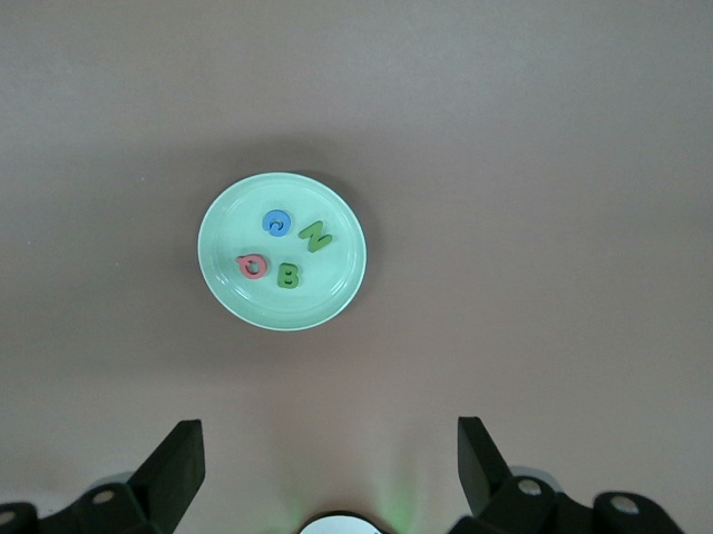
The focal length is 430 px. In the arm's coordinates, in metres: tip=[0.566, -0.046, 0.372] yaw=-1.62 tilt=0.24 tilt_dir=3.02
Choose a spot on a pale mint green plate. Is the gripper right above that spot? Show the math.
Pale mint green plate: at (315, 292)
Spot straight below the gripper: (351, 214)
Error right in the image ~ -0.047 m
Error up in the image ~ -0.104 m
Image right, in the arm's axes = (cos(yaw), sin(yaw)) = (cos(-1.62), sin(-1.62)) = (-0.049, -0.999)
Image up, in the arm's axes = (-sin(yaw), cos(yaw)) = (0.999, -0.049)
Move = error right * image right + error up * image up = -0.047 * (-0.049, -0.999) + (-0.104) * (0.999, -0.049) = (-0.102, 0.052) m
Target = tip + move = (0.566, -0.046) + (-0.102, 0.052) = (0.464, 0.006) m
Distance to move = sqrt((-0.102)**2 + 0.052**2) = 0.114 m
Lined up (within 0.02 m)? 0.114 >= 0.02, so no
